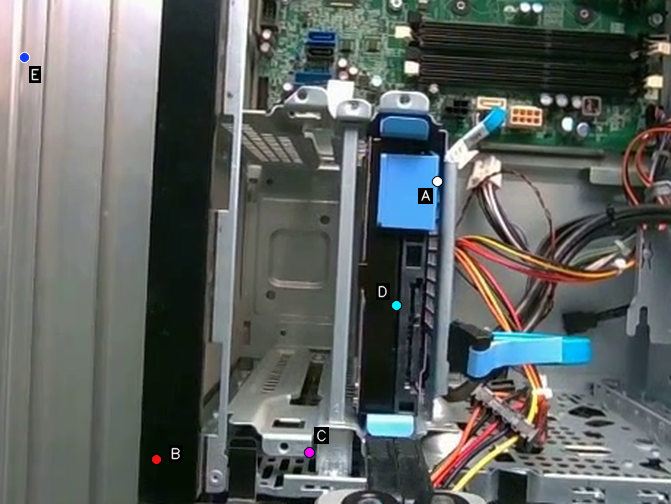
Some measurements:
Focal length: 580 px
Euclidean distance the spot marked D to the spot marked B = 95 millimeters.
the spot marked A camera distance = 203 millimeters.
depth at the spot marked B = 190 millimeters.
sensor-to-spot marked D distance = 208 millimeters.
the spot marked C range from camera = 203 millimeters.
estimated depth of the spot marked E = 364 millimeters.
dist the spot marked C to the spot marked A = 105 millimeters.
